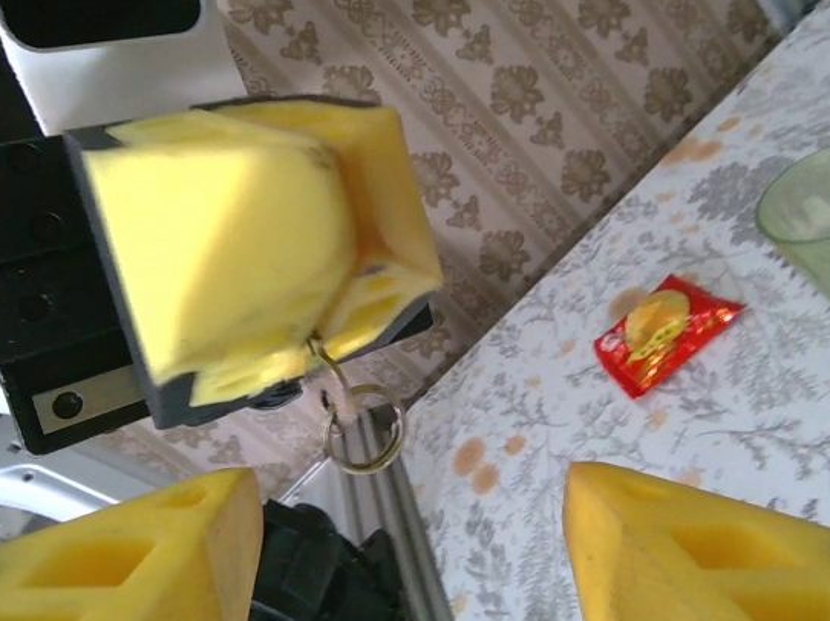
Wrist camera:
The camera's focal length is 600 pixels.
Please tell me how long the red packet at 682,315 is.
Around 3.9 inches
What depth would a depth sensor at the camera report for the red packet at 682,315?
Around 18.0 inches
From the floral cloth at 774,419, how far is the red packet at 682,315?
Around 4.2 inches
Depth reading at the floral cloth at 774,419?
Around 14.4 inches
